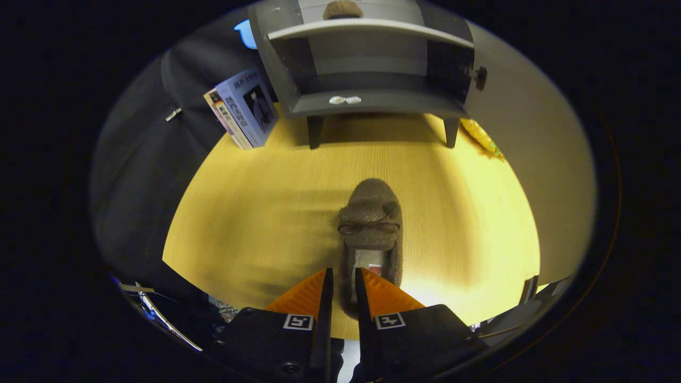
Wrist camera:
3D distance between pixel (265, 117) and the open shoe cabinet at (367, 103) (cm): 33.0
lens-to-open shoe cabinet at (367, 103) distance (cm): 26.7
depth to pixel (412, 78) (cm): 34.6
